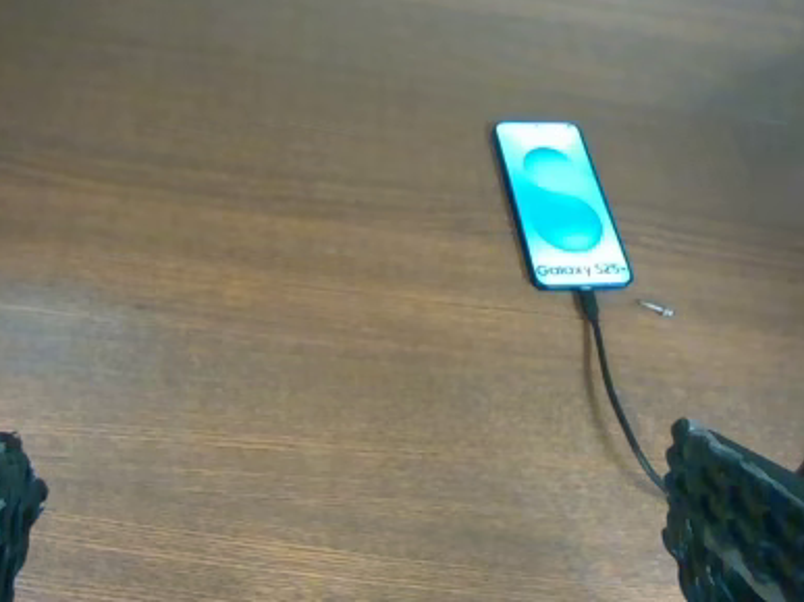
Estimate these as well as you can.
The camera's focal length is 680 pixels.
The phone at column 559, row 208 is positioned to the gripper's right.
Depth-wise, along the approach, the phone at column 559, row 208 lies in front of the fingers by 39.8 cm.
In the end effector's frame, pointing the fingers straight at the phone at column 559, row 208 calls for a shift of 15.4 cm to the right and 13.9 cm down.
